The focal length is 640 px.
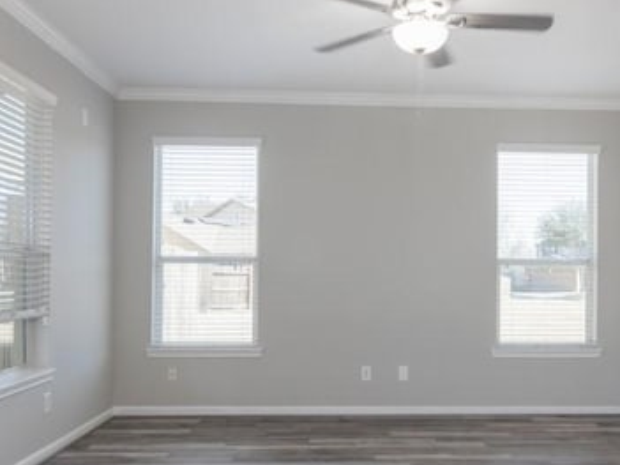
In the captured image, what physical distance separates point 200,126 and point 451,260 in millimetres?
2392

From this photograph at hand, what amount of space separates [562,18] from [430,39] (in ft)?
4.02

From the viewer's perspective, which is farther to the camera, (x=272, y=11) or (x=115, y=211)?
(x=115, y=211)

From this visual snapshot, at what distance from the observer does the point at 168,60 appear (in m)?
4.73

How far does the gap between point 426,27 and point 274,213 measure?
8.83 ft

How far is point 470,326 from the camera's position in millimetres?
5328

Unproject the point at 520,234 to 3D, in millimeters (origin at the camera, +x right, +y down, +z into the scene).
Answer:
(1819, 18, 5411)

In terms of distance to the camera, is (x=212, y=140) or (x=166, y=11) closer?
(x=166, y=11)

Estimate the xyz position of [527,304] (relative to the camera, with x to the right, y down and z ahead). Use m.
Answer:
(1.88, 0.63, 5.37)

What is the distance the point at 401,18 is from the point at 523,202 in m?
2.81

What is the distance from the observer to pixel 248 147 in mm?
5498

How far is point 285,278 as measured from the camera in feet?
17.7

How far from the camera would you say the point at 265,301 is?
212 inches

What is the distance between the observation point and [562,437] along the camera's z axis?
450 centimetres

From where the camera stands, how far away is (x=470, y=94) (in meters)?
5.34

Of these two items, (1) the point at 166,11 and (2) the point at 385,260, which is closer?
(1) the point at 166,11

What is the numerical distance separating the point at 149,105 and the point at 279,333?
2.19m

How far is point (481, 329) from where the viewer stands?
5327 mm

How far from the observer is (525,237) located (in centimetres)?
541

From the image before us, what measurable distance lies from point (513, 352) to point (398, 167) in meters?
1.86

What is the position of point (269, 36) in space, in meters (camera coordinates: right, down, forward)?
(-0.24, -1.23, 4.15)
